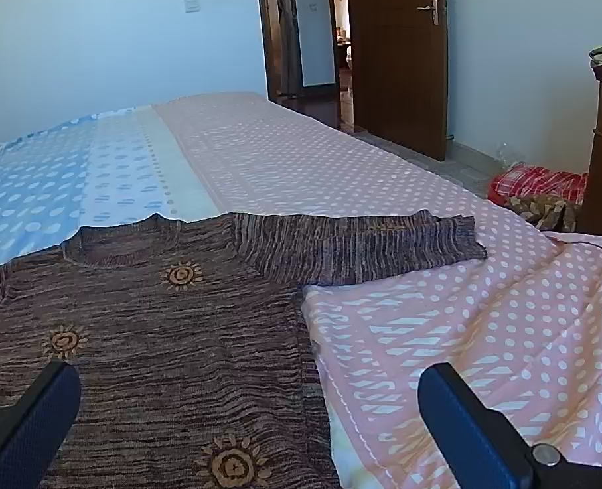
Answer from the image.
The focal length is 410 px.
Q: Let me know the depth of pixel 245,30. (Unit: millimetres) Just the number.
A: 2277
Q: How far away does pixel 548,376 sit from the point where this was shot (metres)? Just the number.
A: 0.286
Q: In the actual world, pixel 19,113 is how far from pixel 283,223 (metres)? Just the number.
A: 2.200
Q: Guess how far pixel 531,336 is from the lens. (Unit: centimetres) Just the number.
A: 32.7
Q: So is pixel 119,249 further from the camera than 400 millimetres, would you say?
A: Yes.
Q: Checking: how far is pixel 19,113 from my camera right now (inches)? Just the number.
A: 73.4
